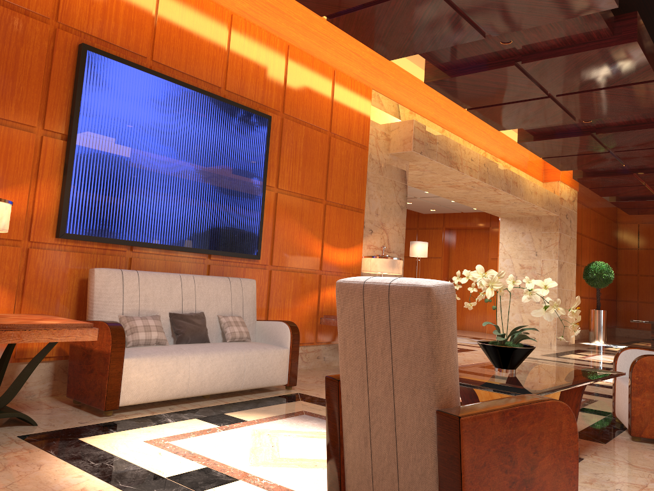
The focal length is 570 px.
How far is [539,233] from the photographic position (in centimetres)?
1232

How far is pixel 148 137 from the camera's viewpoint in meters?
4.61

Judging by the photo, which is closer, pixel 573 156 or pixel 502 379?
pixel 502 379

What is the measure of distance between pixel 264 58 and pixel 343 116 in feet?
4.47

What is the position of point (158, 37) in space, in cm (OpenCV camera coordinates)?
(-142, -156, 476)

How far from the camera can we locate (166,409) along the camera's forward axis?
12.8 ft

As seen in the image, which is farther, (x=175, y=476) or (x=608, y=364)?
(x=608, y=364)

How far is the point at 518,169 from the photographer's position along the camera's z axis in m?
11.3

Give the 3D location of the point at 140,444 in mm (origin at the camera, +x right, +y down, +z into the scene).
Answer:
(-1012, 1200, 3065)

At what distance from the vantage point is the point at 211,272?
5.16m

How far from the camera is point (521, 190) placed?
10403 mm

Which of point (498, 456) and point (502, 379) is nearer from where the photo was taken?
point (498, 456)

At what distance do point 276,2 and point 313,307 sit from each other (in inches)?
129

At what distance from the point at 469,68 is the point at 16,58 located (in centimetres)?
432

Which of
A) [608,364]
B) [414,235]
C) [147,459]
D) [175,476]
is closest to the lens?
[175,476]

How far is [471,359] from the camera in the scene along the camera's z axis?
27.0ft

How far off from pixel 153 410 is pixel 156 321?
65 centimetres

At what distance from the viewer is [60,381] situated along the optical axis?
13.5 feet

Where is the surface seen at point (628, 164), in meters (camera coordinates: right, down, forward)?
(5.07, -0.98, 9.52)

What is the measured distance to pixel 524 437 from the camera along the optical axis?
1.77 metres

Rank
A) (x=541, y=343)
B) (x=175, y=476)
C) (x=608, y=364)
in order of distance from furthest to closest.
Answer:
1. (x=541, y=343)
2. (x=608, y=364)
3. (x=175, y=476)

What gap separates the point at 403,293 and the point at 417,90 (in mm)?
6782

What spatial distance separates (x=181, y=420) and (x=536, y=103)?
547 cm
